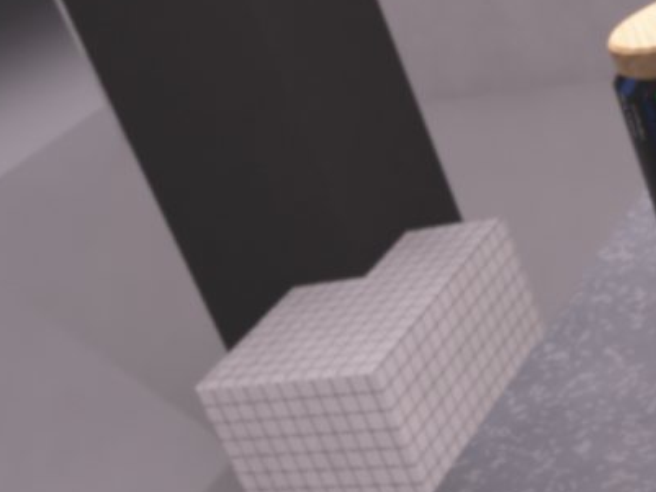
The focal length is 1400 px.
### At what distance from the camera does point (643, 74) appear? Use meters. Leave out the unit.
0.60

### ok so point (620, 313) and point (349, 85), which one is further away from the camera in this shot
point (349, 85)

### Let me know the depth of point (460, 371). Use meters. Leave out the unit.
1.94

### How far apart, point to point, are point (620, 313) and point (324, 219)? Use meters. Leave out the unit.
1.40

### What depth does the camera see point (324, 219) at? Use meters. Leave out the unit.
2.06

### What's the z-distance of point (337, 108) from the camera? Use meters. Leave out the unit.
2.08

### point (319, 8) further than 0.8 m from cam
Yes

